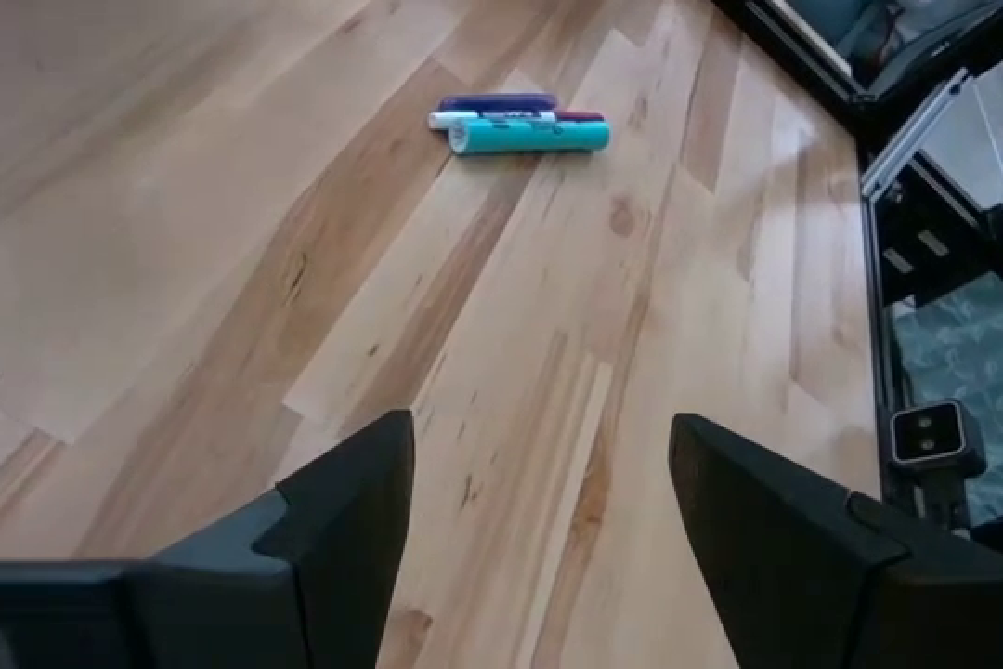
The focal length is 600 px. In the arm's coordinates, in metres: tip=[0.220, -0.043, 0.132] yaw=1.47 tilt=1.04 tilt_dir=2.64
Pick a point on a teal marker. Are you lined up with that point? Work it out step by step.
Teal marker: pixel (480, 136)
Spot straight below the gripper: (313, 575)
Error right in the image ~ 0.046 m
Error up in the image ~ 0.226 m
Image right, in the arm's axes = (cos(yaw), sin(yaw)) = (cos(1.47), sin(1.47)) = (0.101, 0.995)
Image up, in the arm's axes = (-sin(yaw), cos(yaw)) = (-0.995, 0.101)
Move = error right * image right + error up * image up = 0.046 * (0.101, 0.995) + 0.226 * (-0.995, 0.101) = (-0.220, 0.069) m
Goal = tip + move = (0.220, -0.043) + (-0.220, 0.069) = (0.000, 0.026) m
Length of the move = sqrt((-0.220)**2 + 0.069**2) = 0.231 m
Lined up (within 0.02 m)? 0.231 >= 0.02, so no
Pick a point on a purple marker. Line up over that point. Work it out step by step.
Purple marker: pixel (496, 101)
Spot straight below the gripper: (313, 575)
Error right in the image ~ 0.056 m
Error up in the image ~ 0.264 m
Image right, in the arm's axes = (cos(yaw), sin(yaw)) = (cos(1.47), sin(1.47)) = (0.101, 0.995)
Image up, in the arm's axes = (-sin(yaw), cos(yaw)) = (-0.995, 0.101)
Move = error right * image right + error up * image up = 0.056 * (0.101, 0.995) + 0.264 * (-0.995, 0.101) = (-0.257, 0.082) m
Goal = tip + move = (0.220, -0.043) + (-0.257, 0.082) = (-0.037, 0.039) m
Length of the move = sqrt((-0.257)**2 + 0.082**2) = 0.270 m
Lined up before the move (within 0.02 m)? 0.270 >= 0.02, so no
